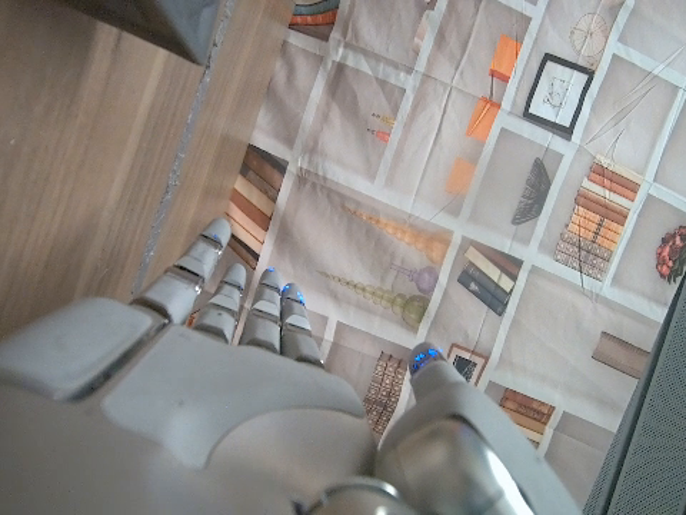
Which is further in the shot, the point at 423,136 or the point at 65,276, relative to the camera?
the point at 423,136

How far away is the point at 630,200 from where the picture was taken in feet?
2.130

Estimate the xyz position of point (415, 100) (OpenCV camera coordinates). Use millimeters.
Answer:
(117, -245, 573)

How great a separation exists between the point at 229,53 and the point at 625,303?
2.512 feet

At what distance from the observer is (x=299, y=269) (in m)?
0.554

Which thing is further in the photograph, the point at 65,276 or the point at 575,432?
the point at 575,432

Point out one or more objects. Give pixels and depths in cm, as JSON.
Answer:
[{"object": "dark block", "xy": [172, 22], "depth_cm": 10.5}]

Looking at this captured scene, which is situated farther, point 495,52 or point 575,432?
point 575,432

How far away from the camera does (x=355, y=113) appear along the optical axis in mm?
560

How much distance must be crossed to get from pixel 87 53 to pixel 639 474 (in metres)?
1.764

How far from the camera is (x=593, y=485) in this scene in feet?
2.221

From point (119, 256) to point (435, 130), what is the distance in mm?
522

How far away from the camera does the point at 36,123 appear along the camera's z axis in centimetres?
12.0

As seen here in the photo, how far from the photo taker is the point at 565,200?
2.059ft

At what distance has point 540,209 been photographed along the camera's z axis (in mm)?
621

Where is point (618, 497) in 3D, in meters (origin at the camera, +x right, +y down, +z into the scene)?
(0.968, 0.793, 1.256)

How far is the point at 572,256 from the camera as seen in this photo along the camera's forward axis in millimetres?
637

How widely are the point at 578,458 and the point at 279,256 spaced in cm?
67.2
